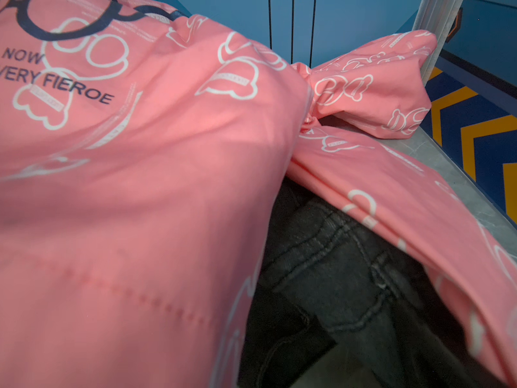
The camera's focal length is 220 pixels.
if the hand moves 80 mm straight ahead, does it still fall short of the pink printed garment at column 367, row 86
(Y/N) Y
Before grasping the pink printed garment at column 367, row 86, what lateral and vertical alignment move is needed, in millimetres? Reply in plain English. The sideways and vertical offset from the gripper's axis to the pink printed garment at column 367, row 86 is 95 mm right and 72 mm up.
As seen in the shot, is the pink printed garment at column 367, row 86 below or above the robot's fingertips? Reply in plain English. In the shot, the pink printed garment at column 367, row 86 is above the robot's fingertips.
